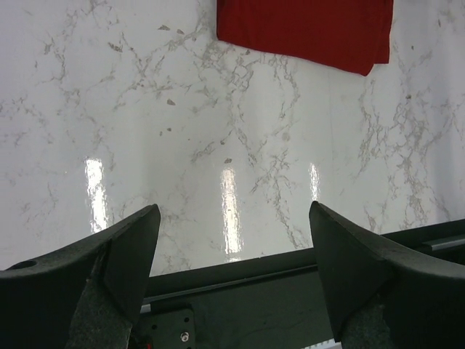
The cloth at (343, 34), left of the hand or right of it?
Right.
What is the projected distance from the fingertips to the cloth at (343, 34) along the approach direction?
33.9 centimeters.
